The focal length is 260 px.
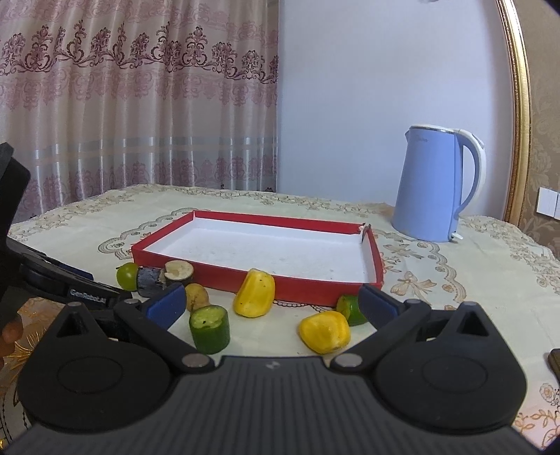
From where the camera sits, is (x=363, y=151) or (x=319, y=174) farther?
(x=319, y=174)

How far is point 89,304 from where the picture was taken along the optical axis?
0.499ft

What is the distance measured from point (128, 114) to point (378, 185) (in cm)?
122.3

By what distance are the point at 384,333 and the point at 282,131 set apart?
1.49 m

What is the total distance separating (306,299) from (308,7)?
5.263 feet

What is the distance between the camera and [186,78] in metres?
1.01

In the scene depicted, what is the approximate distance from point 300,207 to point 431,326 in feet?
1.91

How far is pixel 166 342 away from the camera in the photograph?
6.3 centimetres

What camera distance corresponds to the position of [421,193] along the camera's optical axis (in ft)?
1.49

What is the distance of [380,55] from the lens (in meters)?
1.05

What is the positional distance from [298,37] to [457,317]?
1.60 meters

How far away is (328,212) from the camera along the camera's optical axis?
24.31 inches

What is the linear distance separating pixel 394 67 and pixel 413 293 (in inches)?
48.03

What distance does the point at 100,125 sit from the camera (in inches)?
31.71

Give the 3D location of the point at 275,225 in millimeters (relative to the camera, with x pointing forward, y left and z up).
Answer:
(453, -3, -4)

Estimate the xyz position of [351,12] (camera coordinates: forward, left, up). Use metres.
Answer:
(1.030, -0.427, 1.145)

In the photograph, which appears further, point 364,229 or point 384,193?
point 384,193

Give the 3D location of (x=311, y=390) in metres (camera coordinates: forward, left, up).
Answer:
(0.047, -0.008, -0.036)

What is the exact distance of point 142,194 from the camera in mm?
733

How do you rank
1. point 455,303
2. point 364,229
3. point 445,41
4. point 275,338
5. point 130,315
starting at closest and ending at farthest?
point 130,315 < point 275,338 < point 455,303 < point 364,229 < point 445,41

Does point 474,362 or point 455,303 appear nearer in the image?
point 474,362

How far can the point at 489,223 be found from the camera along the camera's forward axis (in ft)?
1.86

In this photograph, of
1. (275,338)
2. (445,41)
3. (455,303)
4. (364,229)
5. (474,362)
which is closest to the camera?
(474,362)
